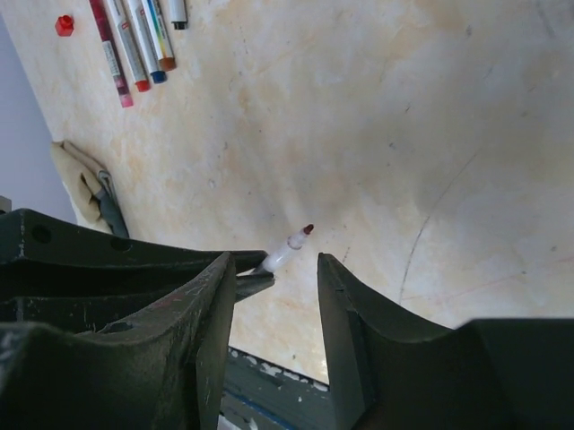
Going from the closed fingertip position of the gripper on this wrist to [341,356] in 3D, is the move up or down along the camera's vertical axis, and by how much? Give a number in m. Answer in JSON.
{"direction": "down", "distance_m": 0.021}

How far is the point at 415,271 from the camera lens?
168 mm

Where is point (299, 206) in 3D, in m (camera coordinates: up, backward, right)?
(0.007, -0.214, 0.007)

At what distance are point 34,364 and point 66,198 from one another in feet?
2.576

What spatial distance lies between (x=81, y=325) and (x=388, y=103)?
0.149m

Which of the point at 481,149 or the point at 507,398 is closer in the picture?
the point at 507,398

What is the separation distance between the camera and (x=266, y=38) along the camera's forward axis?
18.7 centimetres

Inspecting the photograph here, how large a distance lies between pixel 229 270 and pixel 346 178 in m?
0.077

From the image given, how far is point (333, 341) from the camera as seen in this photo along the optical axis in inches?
4.74

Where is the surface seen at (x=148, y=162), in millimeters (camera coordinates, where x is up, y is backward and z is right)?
(56, -358, -141)

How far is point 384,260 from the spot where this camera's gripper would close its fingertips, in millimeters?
62

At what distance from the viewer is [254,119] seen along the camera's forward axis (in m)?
0.217

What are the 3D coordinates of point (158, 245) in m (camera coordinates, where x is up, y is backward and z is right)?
(-0.013, -0.168, -0.062)

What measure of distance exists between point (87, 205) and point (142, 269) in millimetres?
355

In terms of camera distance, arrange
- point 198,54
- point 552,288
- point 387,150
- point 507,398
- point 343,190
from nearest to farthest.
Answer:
point 507,398, point 552,288, point 387,150, point 343,190, point 198,54

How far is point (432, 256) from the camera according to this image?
15.9 centimetres

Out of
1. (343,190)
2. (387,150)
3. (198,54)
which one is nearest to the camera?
(387,150)

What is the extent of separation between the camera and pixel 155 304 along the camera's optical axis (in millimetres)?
95

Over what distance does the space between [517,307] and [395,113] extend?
3.66 inches

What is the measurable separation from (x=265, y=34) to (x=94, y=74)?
29.1 cm

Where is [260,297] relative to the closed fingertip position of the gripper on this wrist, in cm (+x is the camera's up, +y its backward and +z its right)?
(-4.5, -13.6, -1.8)

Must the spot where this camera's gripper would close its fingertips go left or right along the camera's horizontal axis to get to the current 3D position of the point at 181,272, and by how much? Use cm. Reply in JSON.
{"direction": "left", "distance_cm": 4.8}

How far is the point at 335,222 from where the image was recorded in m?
0.196

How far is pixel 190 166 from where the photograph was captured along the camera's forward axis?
29.6 cm

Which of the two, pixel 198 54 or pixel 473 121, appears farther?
pixel 198 54

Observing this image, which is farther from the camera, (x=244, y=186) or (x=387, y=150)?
(x=244, y=186)

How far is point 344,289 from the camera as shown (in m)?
0.105
